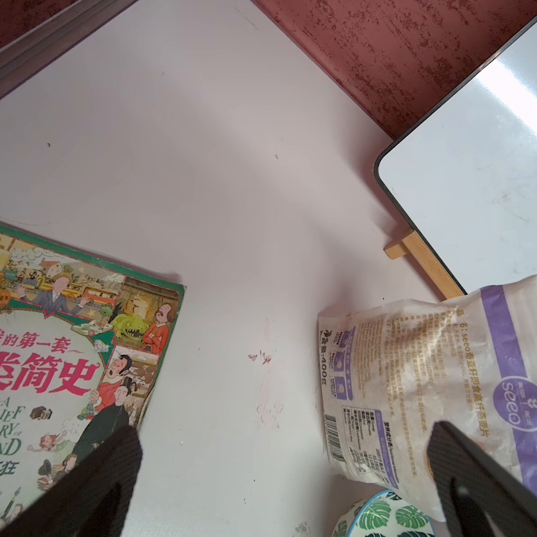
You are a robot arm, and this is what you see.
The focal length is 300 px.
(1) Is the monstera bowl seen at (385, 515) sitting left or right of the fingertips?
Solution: Confirmed: right.
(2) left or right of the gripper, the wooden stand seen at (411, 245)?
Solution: Pretty sure it's right.
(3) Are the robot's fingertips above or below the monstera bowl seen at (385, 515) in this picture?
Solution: In the picture, the robot's fingertips are above the monstera bowl seen at (385, 515).
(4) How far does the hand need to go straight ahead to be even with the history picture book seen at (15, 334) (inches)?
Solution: About 4.4 inches, forward only.
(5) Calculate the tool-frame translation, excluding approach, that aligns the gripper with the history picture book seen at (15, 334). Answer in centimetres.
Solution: The gripper should go 19.5 centimetres to the left and 5.1 centimetres down.
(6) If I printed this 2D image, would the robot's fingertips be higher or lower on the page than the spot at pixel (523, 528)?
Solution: In the 2D image, the robot's fingertips appear higher than the spot at pixel (523, 528).
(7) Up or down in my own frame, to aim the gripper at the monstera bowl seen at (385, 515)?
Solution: To aim directly at the monstera bowl seen at (385, 515), the end effector must shift, in its own frame, down.
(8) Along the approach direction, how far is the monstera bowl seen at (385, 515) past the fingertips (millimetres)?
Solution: Close to 101 millimetres.
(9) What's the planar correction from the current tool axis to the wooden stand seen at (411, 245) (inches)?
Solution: To center the wooden stand seen at (411, 245) on the tool axis, the gripper moves 6.6 inches to the right and 2.6 inches down.
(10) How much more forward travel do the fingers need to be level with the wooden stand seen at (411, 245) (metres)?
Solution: Around 0.303 metres forward.
